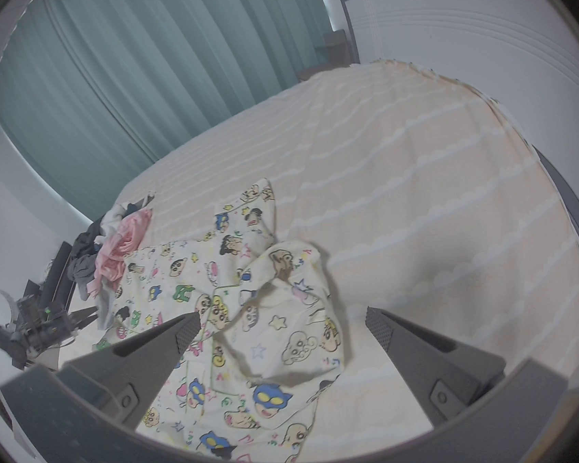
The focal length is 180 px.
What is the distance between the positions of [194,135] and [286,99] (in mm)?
928

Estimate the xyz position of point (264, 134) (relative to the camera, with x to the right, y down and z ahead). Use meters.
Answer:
(-0.088, -0.346, 0.576)

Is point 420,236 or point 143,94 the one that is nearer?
point 420,236

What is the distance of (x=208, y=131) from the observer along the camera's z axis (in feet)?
3.05

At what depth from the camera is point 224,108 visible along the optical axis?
1098 millimetres

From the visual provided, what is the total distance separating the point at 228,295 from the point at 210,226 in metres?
0.21

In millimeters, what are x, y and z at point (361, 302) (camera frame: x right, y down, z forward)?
(91, 90, 209)

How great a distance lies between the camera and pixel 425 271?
18.2cm

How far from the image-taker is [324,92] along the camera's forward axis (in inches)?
18.28

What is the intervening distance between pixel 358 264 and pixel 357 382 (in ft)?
0.49

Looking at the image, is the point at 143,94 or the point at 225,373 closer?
the point at 225,373

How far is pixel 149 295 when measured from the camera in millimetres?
334

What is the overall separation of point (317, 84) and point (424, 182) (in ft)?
1.85

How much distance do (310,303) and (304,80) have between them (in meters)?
1.39

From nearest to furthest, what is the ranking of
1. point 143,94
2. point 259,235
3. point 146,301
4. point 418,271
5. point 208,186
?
point 418,271 → point 259,235 → point 146,301 → point 208,186 → point 143,94

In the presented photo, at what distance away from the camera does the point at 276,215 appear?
342mm

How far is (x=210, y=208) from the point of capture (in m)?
0.43

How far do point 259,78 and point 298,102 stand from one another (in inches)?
30.40

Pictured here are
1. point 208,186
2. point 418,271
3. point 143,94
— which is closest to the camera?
point 418,271

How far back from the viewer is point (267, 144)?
52.1 centimetres

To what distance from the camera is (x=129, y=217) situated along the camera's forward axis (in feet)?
1.62

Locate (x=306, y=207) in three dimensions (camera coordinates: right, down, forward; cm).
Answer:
(3.0, -4.4, 31.9)

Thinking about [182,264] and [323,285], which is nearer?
[323,285]
